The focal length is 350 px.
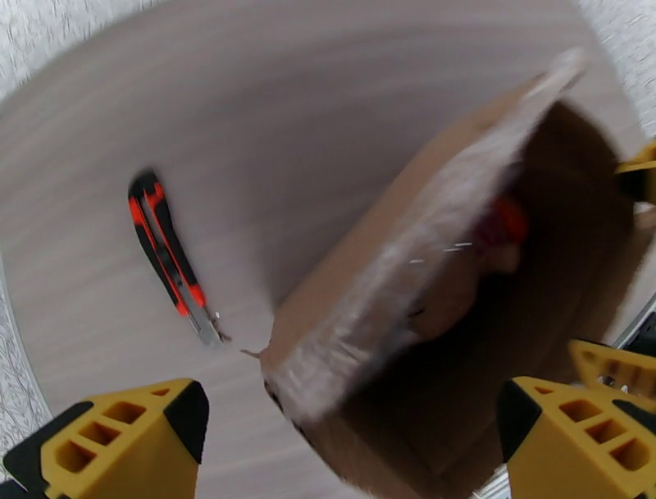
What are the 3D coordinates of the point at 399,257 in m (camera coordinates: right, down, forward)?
(0.021, 0.007, 0.129)

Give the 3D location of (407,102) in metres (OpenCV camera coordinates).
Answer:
(0.071, -0.153, 0.363)

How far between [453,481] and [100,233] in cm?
37.7

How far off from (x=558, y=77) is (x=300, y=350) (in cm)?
18.1

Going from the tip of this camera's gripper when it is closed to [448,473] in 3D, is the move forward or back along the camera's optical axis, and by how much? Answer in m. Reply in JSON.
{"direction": "forward", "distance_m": 0.067}

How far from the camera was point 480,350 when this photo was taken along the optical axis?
254 millimetres

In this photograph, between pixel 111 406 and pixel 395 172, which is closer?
pixel 111 406

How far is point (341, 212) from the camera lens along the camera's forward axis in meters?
0.339

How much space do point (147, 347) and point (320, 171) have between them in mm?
253

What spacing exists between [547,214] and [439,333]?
151 mm

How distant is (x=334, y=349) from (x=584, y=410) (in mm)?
85

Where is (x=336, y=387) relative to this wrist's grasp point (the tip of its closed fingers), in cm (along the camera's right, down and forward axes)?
(-0.5, 0.1, 1.8)

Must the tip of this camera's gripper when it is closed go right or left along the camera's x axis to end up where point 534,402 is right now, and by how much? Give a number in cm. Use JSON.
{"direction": "right", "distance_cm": 4.7}

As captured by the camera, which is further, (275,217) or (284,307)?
(275,217)

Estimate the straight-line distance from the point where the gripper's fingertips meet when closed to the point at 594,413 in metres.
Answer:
0.069

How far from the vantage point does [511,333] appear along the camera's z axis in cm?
23.8

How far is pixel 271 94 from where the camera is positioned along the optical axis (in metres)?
0.338

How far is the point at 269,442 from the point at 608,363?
0.318m

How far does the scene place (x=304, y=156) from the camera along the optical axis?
0.337 metres

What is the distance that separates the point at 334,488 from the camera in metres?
0.307

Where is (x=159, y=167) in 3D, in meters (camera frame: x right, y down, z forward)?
(-0.190, -0.073, 0.311)

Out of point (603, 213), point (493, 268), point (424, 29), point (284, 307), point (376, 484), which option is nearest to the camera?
point (376, 484)

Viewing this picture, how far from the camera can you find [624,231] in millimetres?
192

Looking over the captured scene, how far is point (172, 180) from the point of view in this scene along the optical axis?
1.024 ft

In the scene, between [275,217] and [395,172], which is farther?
[395,172]

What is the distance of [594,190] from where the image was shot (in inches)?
8.16

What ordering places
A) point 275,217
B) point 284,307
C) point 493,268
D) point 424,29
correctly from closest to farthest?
point 493,268 → point 284,307 → point 275,217 → point 424,29
